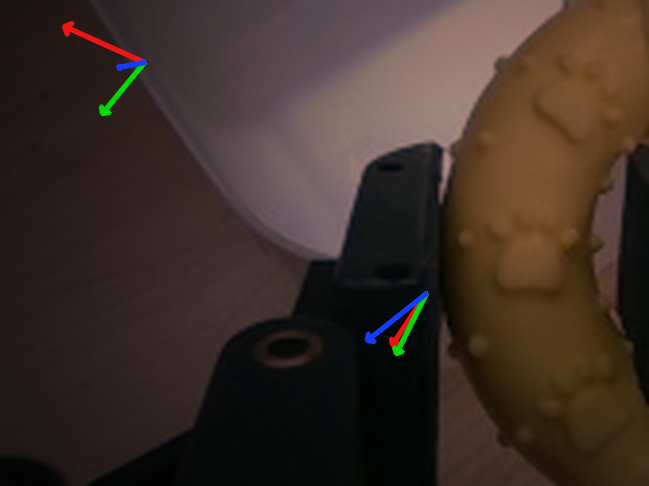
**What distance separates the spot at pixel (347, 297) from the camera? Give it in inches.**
Approx. 3.0 inches

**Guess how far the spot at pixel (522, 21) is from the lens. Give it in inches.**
Approx. 13.1 inches

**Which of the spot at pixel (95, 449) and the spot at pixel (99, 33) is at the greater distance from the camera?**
The spot at pixel (99, 33)

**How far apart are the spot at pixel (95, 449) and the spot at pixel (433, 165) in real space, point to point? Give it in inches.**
Approx. 9.4 inches

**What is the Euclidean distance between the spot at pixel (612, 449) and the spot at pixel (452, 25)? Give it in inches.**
Approx. 10.8 inches

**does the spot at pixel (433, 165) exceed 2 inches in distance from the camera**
Yes

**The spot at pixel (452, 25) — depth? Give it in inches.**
Approx. 13.2 inches

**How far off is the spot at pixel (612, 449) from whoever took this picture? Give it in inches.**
Approx. 3.4 inches

